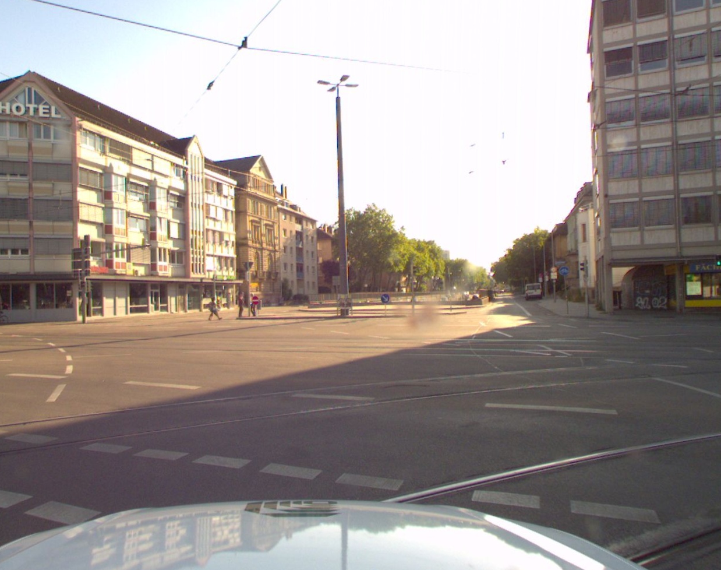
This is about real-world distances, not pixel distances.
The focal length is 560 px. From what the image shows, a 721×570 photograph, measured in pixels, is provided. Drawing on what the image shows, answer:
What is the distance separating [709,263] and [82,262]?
133ft

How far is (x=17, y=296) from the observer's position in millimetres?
48722

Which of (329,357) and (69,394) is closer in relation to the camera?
(69,394)

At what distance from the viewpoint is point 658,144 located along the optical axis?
36.0m

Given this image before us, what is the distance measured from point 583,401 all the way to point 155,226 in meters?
55.3

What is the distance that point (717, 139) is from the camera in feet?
115

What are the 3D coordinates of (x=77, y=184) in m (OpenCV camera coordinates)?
(-23.44, -8.16, 43.53)

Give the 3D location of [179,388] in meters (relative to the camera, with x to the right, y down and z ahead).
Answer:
(-3.05, 1.69, 9.00)

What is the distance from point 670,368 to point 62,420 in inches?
409

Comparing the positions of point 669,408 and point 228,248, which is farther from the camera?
point 228,248

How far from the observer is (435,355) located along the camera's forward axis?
545 inches

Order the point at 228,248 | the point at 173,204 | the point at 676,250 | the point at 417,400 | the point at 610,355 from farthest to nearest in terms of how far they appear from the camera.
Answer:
1. the point at 228,248
2. the point at 173,204
3. the point at 676,250
4. the point at 610,355
5. the point at 417,400

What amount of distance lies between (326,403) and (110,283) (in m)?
45.1

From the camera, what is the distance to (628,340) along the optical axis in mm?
17526

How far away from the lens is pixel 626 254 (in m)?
36.6

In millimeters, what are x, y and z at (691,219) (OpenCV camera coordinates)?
(18650, -3711, 35728)

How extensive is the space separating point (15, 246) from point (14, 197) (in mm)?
3770

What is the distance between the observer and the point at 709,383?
947 cm

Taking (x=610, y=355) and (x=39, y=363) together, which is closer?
(x=39, y=363)

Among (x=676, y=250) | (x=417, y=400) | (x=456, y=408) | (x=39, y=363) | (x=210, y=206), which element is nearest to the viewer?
(x=456, y=408)

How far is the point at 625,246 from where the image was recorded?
36554 mm

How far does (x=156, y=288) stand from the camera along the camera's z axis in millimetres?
58423

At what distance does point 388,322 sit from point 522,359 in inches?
607
